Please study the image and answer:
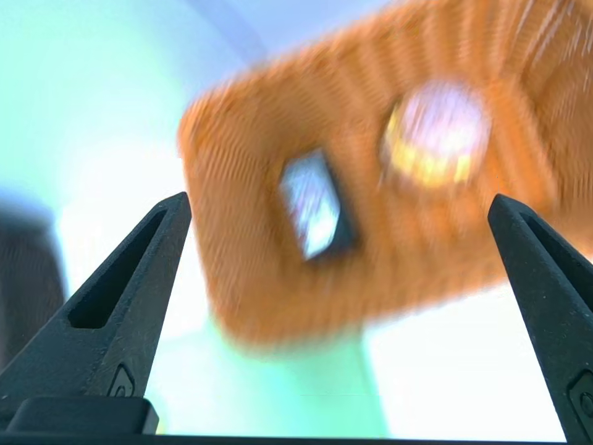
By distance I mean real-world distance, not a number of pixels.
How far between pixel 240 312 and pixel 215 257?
0.143ft

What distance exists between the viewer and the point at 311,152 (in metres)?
0.371

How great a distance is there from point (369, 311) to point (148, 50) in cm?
23.8

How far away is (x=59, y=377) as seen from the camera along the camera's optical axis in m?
0.063

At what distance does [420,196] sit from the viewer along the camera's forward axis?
12.86 inches

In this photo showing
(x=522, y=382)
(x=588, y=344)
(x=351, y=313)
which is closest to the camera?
(x=588, y=344)

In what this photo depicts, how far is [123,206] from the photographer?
17.58 inches

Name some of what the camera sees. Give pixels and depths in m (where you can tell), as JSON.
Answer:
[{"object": "box", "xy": [312, 204], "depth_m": 0.330}, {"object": "basket", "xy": [251, 259], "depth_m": 0.322}, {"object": "bun", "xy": [439, 133]}]

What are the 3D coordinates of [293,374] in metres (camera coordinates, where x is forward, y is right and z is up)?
(0.350, -0.002, -0.134)

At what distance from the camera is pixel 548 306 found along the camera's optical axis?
0.085 meters

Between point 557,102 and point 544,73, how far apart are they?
0.024 m

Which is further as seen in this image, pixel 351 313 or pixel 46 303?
pixel 46 303

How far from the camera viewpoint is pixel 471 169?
30.8 cm

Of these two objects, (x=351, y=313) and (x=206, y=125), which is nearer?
(x=351, y=313)

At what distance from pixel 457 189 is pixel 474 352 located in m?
0.127

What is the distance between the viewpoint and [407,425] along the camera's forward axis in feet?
1.026

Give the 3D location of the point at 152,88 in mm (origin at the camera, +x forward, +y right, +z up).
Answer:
(331, -119, 110)

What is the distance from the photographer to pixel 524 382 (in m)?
0.289
